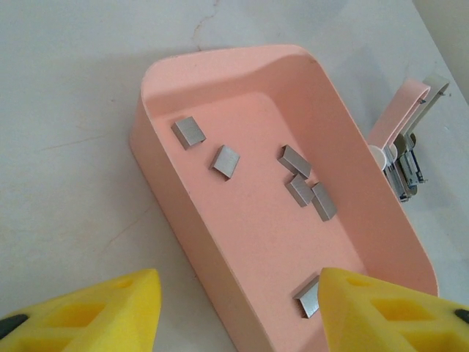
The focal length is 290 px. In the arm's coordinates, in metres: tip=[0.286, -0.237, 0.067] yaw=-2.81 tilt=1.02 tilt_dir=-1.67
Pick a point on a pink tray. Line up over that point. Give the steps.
Pink tray: pixel (254, 246)
Going straight down, the gripper lands at: (175, 291)
Offset right in the picture ≈ 0.044 m
Offset up in the picture ≈ 0.025 m
Picture right, in the arm's axes = (cos(yaw), sin(yaw)) = (cos(-2.81), sin(-2.81)) = (-0.946, -0.326)
Picture up, in the arm's axes = (-sin(yaw), cos(yaw)) = (0.326, -0.946)
Move = offset right × picture right + offset up × picture up = 0.044 × (-0.946, -0.326) + 0.025 × (0.326, -0.946) = (-0.033, -0.038) m
Goal = tip + move = (0.286, -0.237) + (-0.033, -0.038) = (0.253, -0.275) m
Length of the move = √((-0.033)² + (-0.038)²) = 0.050 m
Lined up to begin with (within 0.02 m)? 0.050 ≥ 0.02, so no
